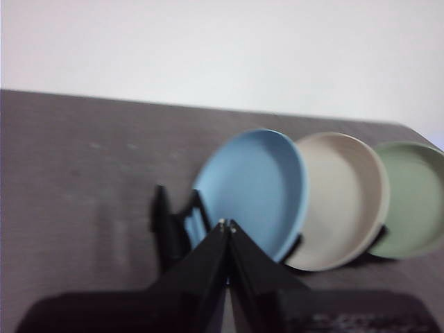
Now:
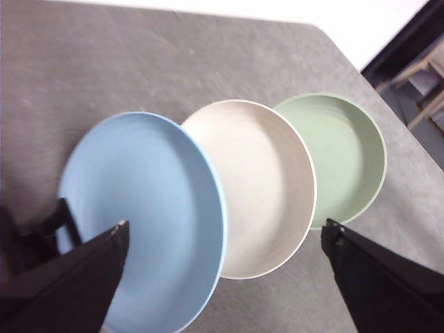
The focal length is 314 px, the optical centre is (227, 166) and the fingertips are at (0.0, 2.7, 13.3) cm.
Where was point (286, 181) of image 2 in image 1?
[367, 195]
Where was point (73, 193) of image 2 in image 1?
[205, 187]
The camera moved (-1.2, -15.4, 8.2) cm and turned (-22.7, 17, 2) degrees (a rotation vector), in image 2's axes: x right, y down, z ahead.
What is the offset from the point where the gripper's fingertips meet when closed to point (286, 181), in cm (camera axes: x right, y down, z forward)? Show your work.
Match in image 1: (367, 195)
Lens distortion: small
With the camera's turn undone = (367, 195) rotated by (22.7, -17, -2) degrees = (267, 66)
Parallax in y = 66 - 181 = -115 px
Pixels from centre = 66 - 166 = -100 px
Depth = (focal length * move down - pixels from centre * move ahead) / parallax = (314 * (-15.4) - (-100) * 8.2) / (-115) = (-4835.6 - (-820)) / (-115) = -4015.6 / (-115) = 34.9 cm
Right of the camera = (x - centre x) * depth / focal length = (286 - 227) * 34.9 / 314 = 6.6 cm
Down from the camera = (y - centre y) * depth / focal length = (181 - 166) * 34.9 / 314 = 1.7 cm
From the fingertips = (right, down, depth) - fingertips = (6.6, 1.7, 34.9) - (0.0, 2.7, 13.3) = (6.6, -1.0, 21.6) cm
If I closed now, would that point be between the fingertips? no
